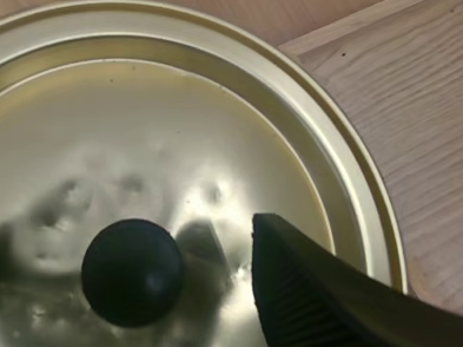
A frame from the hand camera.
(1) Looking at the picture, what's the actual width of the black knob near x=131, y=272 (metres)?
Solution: 0.025 m
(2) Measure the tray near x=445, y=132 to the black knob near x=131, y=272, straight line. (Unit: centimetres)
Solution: 19.7 cm
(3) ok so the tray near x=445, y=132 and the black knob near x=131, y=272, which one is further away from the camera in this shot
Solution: The tray
